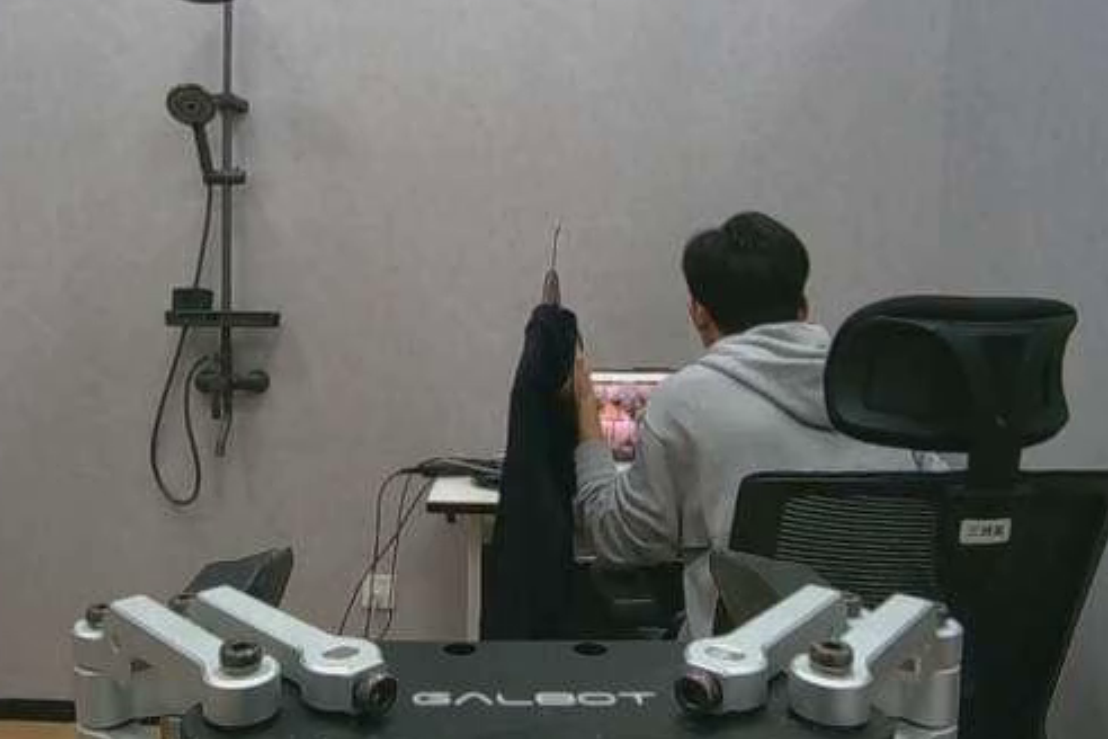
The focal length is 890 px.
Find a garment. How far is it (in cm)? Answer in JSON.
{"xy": [528, 564], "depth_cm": 134.1}
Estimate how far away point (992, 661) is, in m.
1.037
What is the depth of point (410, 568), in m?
2.340
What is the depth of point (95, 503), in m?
2.384
